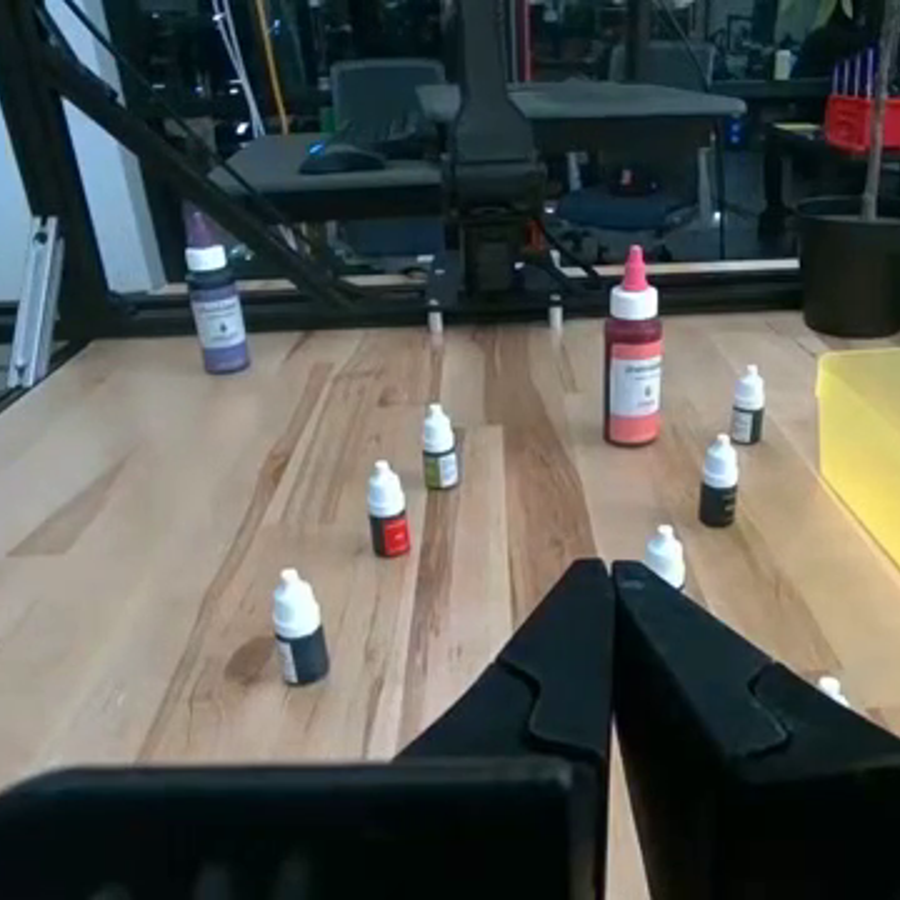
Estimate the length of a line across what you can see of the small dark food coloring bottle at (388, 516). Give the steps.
Actual span ≈ 4.8 cm
Edge pixels: (381, 460), (393, 555)
Apparent span = √((393 - 381)² + (555 - 460)²) = 96 px
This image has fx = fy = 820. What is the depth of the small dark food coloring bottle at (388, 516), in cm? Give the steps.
Depth = focal length × actual span / apparent span = 820 × 4.8 / 96 = 41.0 cm
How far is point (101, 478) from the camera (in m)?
0.493
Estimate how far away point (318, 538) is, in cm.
42.4
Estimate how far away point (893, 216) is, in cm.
71.4
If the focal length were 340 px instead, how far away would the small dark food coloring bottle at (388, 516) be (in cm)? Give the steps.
Depth = focal length × actual span / apparent span = 340 × 4.8 / 96 = 17.0 cm
